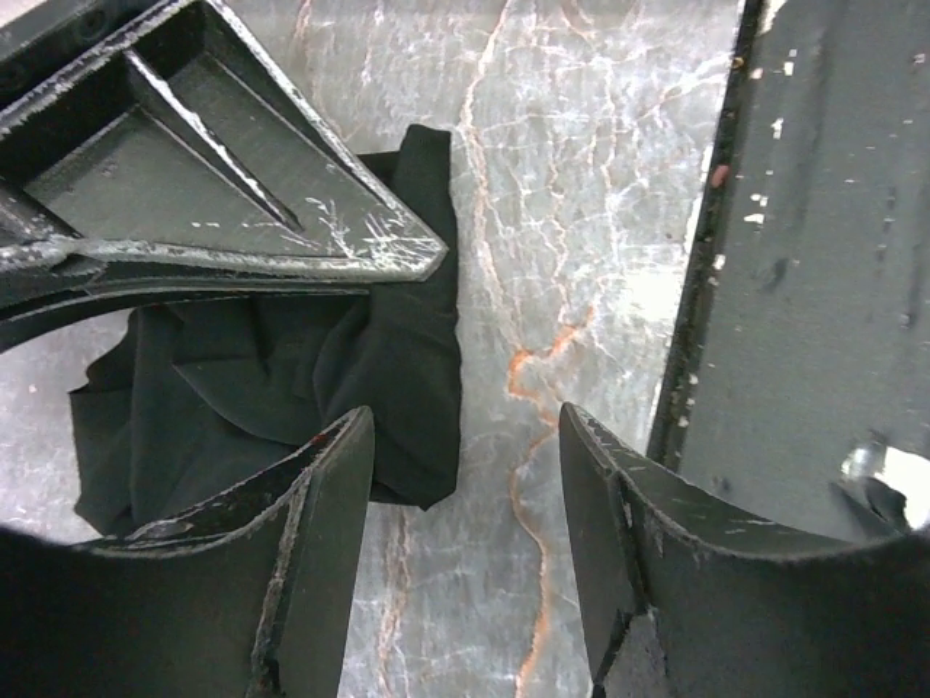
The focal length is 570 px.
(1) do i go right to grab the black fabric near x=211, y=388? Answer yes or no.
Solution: No.
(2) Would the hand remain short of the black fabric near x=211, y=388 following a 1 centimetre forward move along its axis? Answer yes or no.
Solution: Yes.
